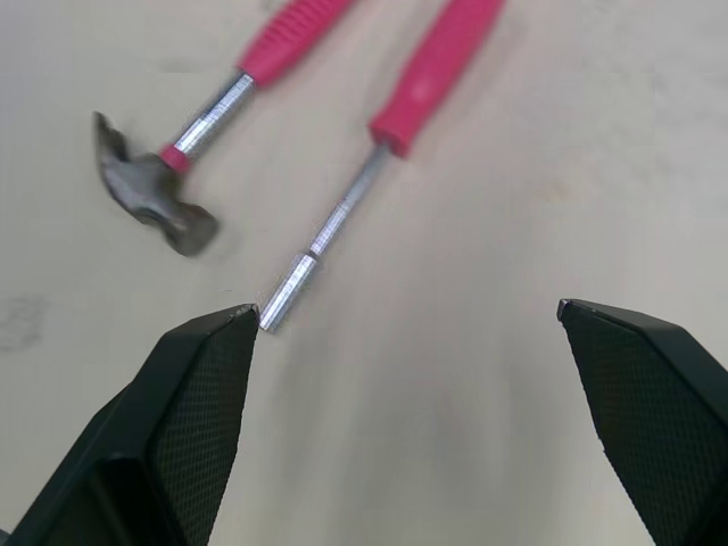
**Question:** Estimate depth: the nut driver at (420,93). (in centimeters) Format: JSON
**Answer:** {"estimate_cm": 17.8}

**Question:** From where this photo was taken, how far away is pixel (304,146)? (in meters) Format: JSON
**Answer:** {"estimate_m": 0.195}

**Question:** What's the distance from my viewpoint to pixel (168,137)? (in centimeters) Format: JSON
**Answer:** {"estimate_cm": 20.3}

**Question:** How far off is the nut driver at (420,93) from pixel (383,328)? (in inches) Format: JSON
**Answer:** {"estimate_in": 3.7}

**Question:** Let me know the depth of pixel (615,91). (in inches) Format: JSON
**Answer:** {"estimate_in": 7.3}

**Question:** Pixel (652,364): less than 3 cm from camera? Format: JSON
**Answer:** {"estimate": false}

